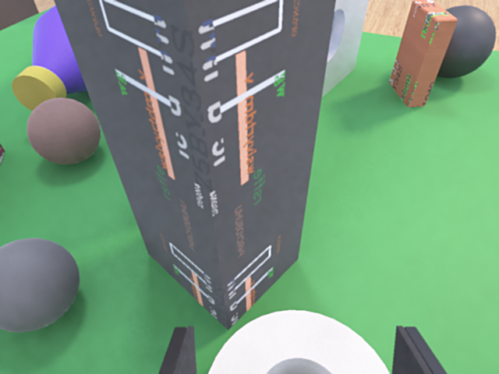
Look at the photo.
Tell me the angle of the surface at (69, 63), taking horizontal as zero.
about 61 degrees
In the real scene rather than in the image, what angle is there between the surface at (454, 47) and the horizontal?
about 76 degrees
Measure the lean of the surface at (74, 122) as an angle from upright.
about 39 degrees
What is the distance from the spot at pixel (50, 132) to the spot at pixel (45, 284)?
about 10.5 centimetres
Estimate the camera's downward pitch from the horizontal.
about 45 degrees
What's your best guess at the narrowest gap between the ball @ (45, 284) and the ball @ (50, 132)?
about 7.1 centimetres
